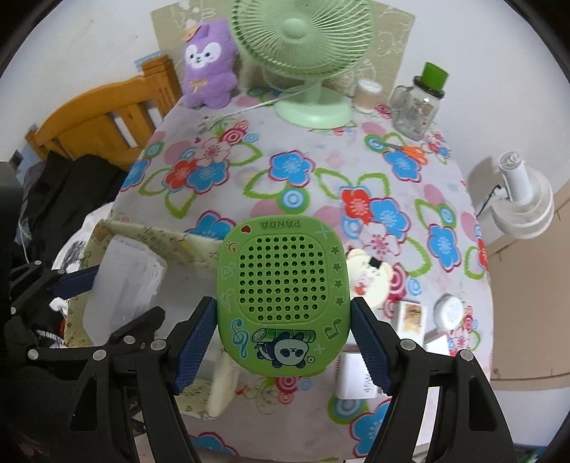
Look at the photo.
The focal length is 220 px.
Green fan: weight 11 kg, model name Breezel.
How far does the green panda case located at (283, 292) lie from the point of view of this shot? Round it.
About 0.11 m.
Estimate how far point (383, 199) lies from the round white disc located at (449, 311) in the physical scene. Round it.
About 0.20 m.
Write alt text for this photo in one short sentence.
A black gripper holds a round green case above a table with a floral cloth, a green fan and a purple plush toy.
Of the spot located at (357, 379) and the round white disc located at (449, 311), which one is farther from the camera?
The round white disc.
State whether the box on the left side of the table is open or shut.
Open
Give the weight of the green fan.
11 kg
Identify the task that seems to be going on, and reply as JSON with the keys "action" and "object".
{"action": "picking up or moving", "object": "round green case"}
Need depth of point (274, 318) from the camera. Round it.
About 0.11 m.
